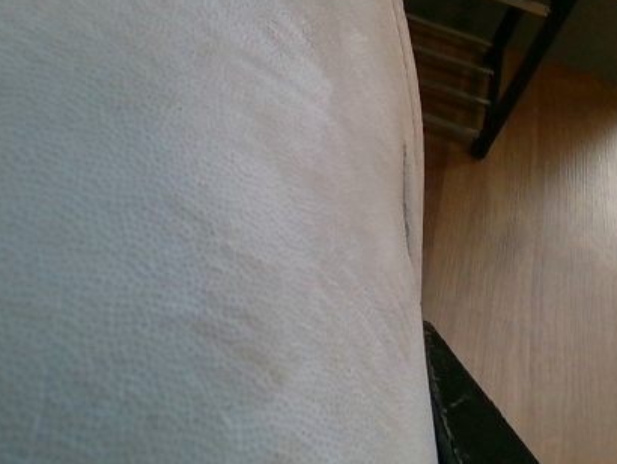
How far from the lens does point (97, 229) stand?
0.06 m

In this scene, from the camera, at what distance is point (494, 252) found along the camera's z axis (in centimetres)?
64.4

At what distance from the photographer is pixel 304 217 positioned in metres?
0.06

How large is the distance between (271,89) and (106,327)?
0.03m

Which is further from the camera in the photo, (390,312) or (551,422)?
(551,422)

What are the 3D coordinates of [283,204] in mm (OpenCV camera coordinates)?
(-2, -3, 62)

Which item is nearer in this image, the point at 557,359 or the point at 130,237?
the point at 130,237

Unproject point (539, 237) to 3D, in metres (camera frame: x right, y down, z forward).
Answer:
(0.263, 0.006, 0.667)

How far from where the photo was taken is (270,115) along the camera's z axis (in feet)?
0.21

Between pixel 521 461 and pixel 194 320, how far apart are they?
0.131 feet

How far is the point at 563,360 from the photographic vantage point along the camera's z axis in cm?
58.1

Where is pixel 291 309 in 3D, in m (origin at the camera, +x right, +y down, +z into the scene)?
(-0.002, 0.008, 0.061)

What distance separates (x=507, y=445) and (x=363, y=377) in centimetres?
1.9

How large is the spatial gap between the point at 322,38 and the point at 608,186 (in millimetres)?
773

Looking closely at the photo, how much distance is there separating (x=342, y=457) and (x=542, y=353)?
1.879 feet

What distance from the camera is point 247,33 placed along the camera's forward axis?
66 mm

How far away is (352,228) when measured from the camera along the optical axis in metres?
0.07

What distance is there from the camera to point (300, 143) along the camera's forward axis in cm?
6.5

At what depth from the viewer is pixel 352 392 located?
6.5 centimetres

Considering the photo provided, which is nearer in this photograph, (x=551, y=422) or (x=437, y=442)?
(x=437, y=442)
